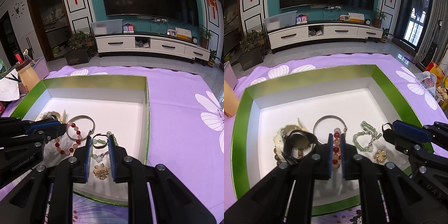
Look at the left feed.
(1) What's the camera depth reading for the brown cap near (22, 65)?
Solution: 0.243 m
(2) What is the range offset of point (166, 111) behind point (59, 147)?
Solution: 0.041 m
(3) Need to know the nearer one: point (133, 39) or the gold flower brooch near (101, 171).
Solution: The gold flower brooch near (101, 171)
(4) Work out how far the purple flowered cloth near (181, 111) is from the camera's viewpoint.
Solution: 0.223 m
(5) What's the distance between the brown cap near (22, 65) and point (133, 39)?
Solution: 1.564 m
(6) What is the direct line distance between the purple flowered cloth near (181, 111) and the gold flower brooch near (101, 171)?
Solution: 0.219 m
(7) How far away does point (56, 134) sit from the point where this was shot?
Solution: 0.134 m
